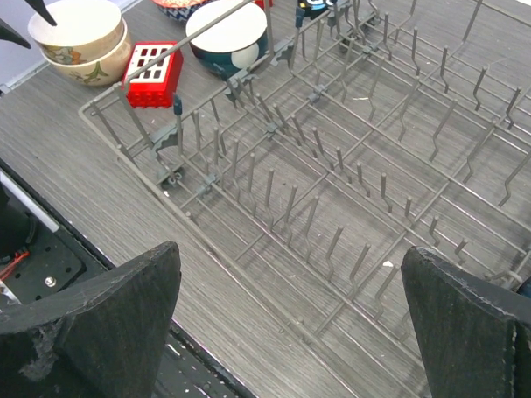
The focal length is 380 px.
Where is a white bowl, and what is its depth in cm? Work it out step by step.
Location: (77, 41)
Edges: (33, 39), (122, 21)
Size in the image = √((122 - 33)² + (39 - 21)²) = 91 px
Actual size ≈ 10.9 cm
Distance = focal length × actual size / size in the image = 380 × 10.9 / 91 = 45.5 cm
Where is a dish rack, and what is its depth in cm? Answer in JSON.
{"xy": [368, 149], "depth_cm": 49.0}
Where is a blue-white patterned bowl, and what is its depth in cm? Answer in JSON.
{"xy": [232, 45], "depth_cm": 49.8}
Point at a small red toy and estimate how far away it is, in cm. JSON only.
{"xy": [154, 85], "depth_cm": 51.2}
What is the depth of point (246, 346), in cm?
38.6
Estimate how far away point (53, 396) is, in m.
0.072
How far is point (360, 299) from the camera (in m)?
0.404
